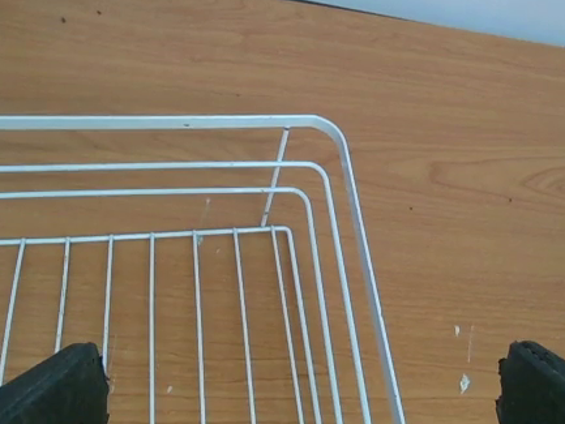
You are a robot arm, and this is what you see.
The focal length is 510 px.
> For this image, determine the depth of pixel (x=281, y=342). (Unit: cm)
36.4 cm
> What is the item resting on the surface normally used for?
Holding or draining items such as dishes
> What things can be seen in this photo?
A white wire rack on a wood-grain surface, with two dark gripper fingertips at the lower edges.
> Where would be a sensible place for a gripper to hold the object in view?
By its thick outer rim
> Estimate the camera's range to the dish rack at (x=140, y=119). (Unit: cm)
29.0 cm
